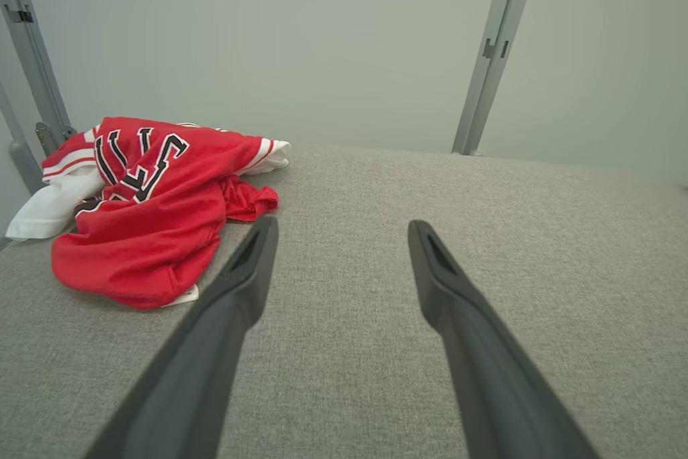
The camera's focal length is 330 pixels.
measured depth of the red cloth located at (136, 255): 22.7 centimetres
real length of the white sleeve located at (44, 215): 8.8 centimetres
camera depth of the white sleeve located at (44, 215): 28.0 centimetres
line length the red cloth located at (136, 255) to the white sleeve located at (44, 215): 13.1 centimetres
